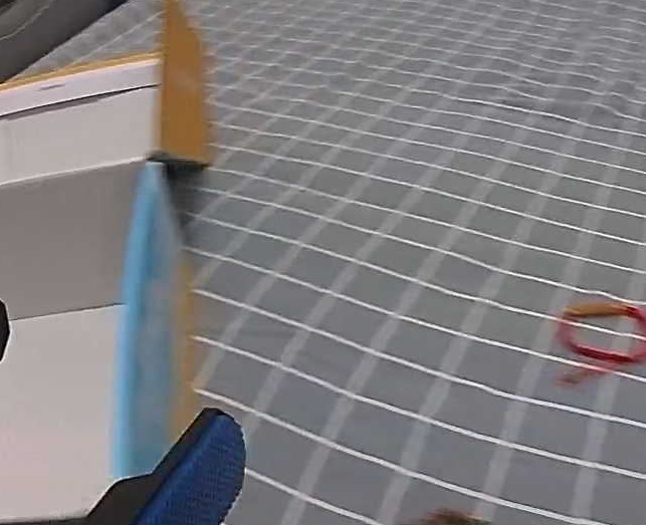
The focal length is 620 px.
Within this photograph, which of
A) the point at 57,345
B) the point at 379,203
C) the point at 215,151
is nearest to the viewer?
the point at 57,345

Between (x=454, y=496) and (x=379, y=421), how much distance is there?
0.07m

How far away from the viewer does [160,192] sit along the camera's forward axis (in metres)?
0.38

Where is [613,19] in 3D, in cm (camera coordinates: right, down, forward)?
(41.0, -36.3, 78.8)

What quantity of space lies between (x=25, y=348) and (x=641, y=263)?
482 millimetres

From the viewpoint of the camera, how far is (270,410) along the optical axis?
0.38m

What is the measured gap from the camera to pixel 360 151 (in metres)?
0.59

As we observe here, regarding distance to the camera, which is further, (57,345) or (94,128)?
(94,128)

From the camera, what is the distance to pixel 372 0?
34.98 inches

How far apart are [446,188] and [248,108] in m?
0.27

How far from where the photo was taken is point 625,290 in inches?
16.33

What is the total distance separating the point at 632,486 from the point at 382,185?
333mm

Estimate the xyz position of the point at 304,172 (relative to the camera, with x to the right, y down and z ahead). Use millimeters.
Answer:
(-18, -82, 570)

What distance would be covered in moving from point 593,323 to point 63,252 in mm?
376

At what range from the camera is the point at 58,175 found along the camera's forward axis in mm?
380

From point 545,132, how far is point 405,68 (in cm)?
21.0

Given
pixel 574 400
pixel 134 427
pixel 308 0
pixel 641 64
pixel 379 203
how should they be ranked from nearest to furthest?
1. pixel 134 427
2. pixel 574 400
3. pixel 379 203
4. pixel 641 64
5. pixel 308 0

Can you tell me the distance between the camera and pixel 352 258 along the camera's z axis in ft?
1.55

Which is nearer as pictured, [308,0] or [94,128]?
[94,128]

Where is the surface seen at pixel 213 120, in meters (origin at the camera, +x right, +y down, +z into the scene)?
(-0.126, -0.153, 0.671)

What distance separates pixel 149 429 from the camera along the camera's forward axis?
0.908 feet

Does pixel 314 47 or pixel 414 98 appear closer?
pixel 414 98

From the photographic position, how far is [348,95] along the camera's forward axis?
68.0cm
